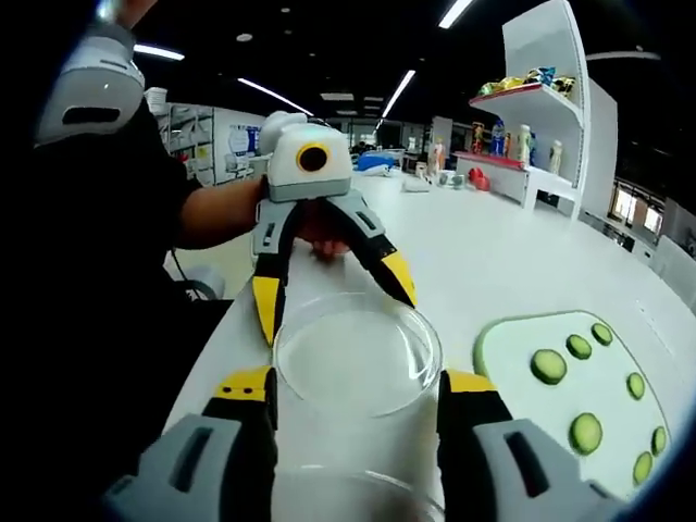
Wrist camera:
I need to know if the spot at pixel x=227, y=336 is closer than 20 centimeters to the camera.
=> yes
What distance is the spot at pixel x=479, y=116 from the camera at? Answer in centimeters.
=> 445.2 centimeters
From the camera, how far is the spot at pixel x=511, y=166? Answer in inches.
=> 28.1 inches
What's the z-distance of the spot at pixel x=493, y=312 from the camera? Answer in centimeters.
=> 18.8 centimeters
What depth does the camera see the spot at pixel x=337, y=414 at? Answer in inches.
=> 4.3 inches
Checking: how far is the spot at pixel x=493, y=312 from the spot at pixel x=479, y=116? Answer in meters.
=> 6.397 meters
